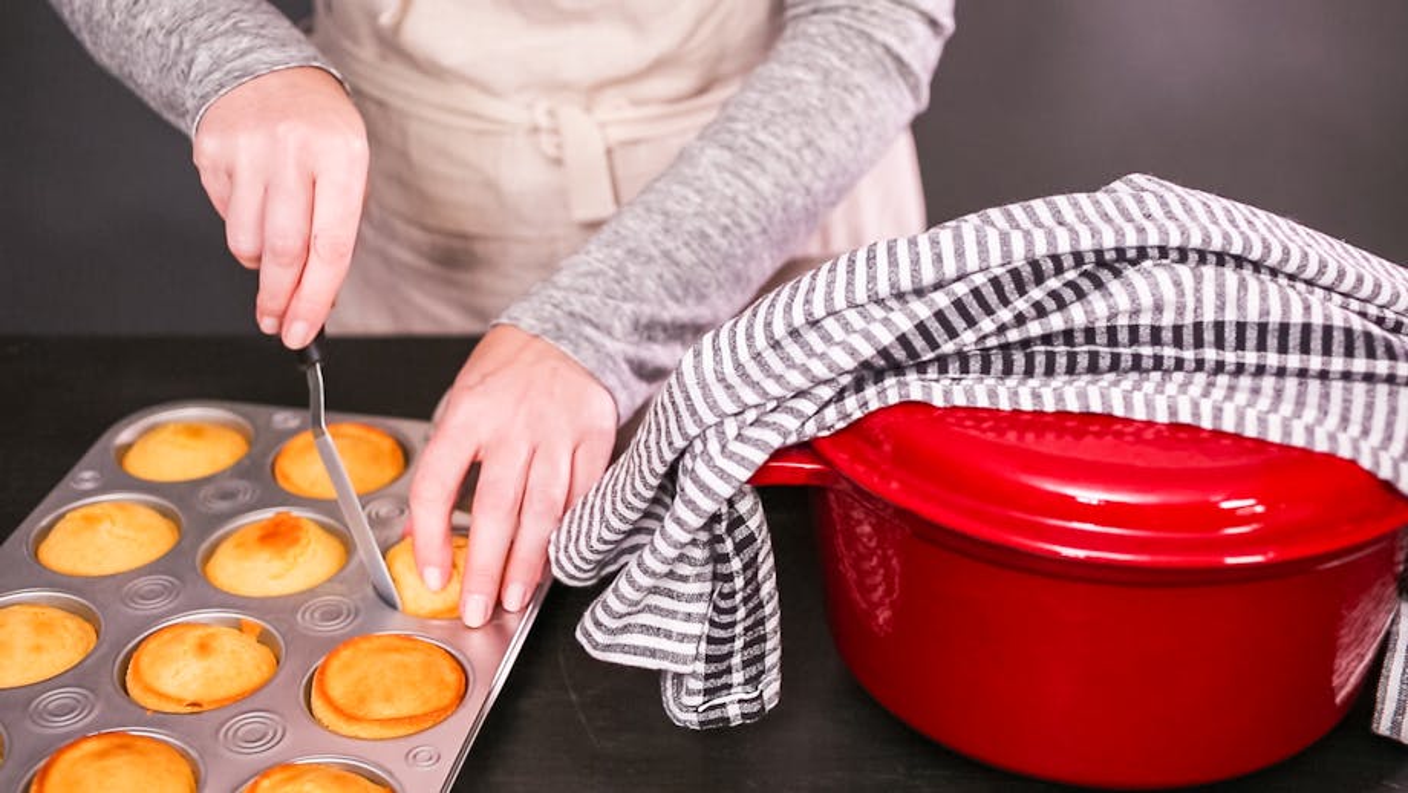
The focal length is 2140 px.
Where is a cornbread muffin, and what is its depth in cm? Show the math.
Location: (386, 686)
Opposite edges: (311, 694), (464, 678)
Span in the image = √((464 - 311)² + (694 - 678)²) = 154 px
Actual span ≈ 6.4 cm
Depth = focal length × actual span / span in the image = 2140 × 6.4 / 154 = 88.9 cm
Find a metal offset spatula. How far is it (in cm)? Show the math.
Location: (345, 481)
Opposite edges: (302, 349), (397, 610)
Span in the image = √((397 - 302)² + (610 - 349)²) = 278 px
Actual span ≈ 12.2 cm
Depth = focal length × actual span / span in the image = 2140 × 12.2 / 278 = 93.9 cm
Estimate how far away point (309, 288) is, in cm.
91.9
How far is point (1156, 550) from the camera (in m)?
0.759
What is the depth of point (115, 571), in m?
0.964
